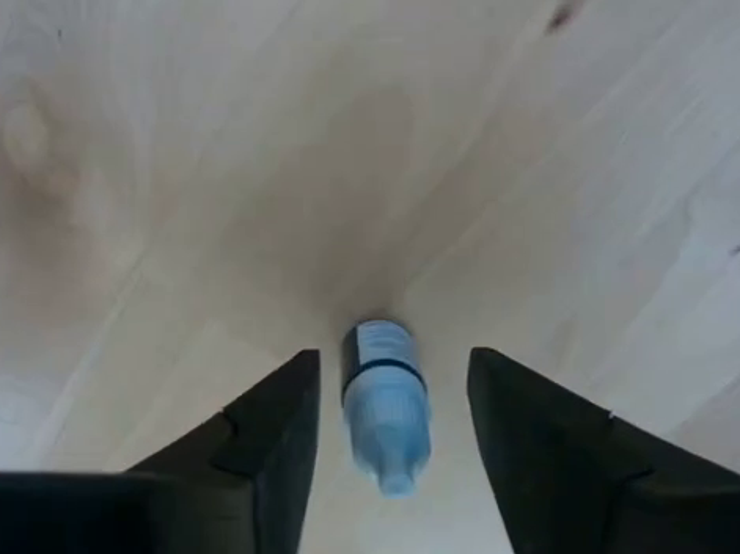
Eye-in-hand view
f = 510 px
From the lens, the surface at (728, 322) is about 13.5 cm away.
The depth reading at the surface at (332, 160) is 11.6 cm.
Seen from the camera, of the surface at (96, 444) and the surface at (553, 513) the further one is the surface at (96, 444).
